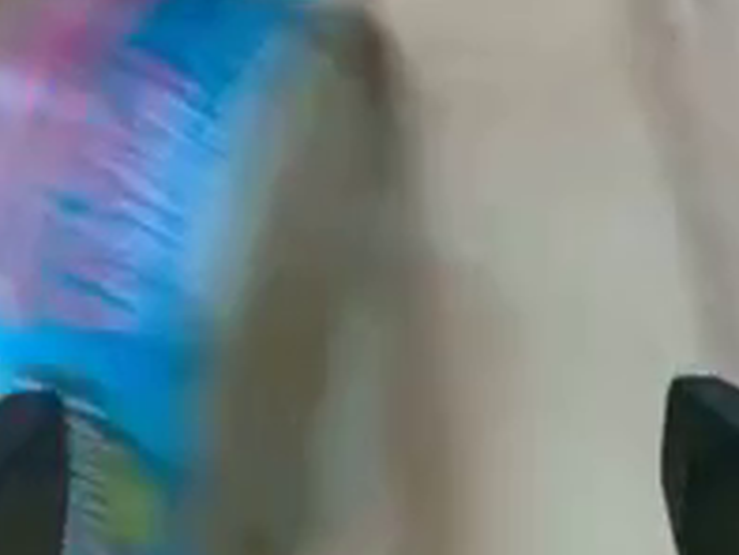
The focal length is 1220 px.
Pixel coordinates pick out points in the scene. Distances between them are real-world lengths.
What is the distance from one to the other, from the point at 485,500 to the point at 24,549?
103mm

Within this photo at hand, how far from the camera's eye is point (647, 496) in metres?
0.180

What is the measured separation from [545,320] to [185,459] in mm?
72

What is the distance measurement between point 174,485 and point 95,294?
25mm

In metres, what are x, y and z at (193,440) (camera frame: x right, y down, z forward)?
(-0.021, 0.019, 0.143)

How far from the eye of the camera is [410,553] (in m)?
0.183

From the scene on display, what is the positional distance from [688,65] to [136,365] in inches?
4.52

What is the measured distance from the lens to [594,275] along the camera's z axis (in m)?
0.196

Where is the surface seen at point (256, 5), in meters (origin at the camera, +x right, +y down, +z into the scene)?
(-0.015, -0.035, 0.156)

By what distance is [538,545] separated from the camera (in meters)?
0.180

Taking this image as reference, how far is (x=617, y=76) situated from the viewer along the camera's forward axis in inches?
8.24

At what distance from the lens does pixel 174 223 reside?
5.51 inches

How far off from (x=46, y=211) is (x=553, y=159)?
0.094 metres

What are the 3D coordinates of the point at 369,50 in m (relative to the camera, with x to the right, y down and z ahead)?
(0.000, -0.042, 0.222)

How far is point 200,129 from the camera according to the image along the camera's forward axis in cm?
14.3

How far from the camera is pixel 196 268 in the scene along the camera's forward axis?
139mm

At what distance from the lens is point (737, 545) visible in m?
0.097
